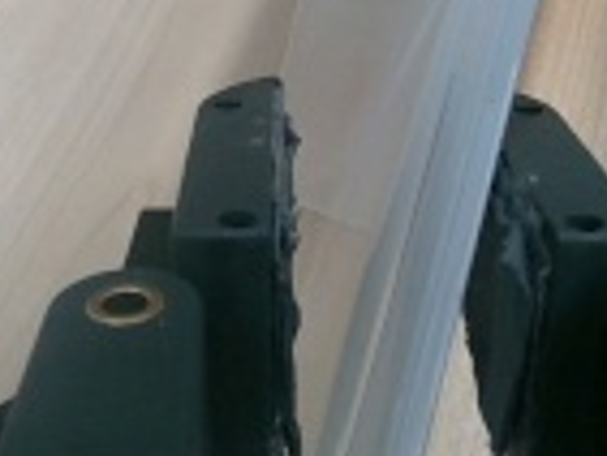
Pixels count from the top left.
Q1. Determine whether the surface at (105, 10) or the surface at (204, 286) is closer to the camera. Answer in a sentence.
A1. Comparing the surface at (105, 10) with the surface at (204, 286), the nearer to the camera is the surface at (204, 286).

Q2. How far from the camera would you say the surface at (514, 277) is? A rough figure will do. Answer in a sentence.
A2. Along the camera's viewing axis, the surface at (514, 277) is 3 inches out.

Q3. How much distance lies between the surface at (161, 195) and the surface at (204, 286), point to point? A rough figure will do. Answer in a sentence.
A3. The distance of the surface at (161, 195) from the surface at (204, 286) is about 4 inches.

